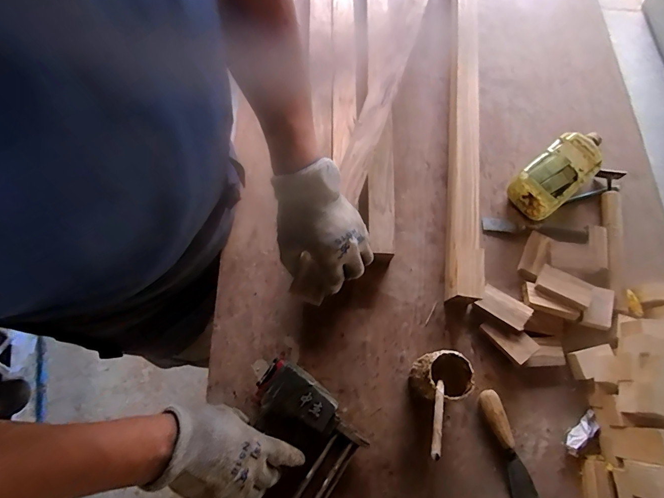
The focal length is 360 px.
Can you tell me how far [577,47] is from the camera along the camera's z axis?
79.0cm

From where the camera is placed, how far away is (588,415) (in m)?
0.52

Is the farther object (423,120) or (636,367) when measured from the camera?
(423,120)

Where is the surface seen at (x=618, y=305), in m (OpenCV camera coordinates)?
(0.469, 0.094, 0.562)

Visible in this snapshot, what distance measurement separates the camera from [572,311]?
1.796 ft

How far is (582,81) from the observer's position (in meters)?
0.75

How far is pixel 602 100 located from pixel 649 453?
2.205ft

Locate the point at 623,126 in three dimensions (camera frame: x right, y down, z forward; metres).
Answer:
(0.607, -0.255, 0.720)

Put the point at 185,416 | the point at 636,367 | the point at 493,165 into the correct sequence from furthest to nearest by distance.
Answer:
1. the point at 493,165
2. the point at 636,367
3. the point at 185,416

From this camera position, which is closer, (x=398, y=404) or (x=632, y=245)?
(x=398, y=404)

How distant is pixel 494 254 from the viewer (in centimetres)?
62.2

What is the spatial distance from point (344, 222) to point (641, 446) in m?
0.49

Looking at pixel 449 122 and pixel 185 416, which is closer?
pixel 185 416

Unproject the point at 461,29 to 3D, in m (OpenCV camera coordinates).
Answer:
(0.274, -0.462, 0.756)

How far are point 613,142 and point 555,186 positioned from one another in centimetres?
17.7

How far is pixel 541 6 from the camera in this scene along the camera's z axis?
853 mm

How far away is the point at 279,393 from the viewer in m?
0.48

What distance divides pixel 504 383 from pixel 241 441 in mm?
390

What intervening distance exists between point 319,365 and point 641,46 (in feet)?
7.87

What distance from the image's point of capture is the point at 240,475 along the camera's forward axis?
1.277ft

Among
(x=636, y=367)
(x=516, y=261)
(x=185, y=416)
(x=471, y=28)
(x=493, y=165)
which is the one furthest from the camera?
(x=471, y=28)

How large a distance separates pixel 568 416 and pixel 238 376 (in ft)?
1.64

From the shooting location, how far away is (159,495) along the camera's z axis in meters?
1.10
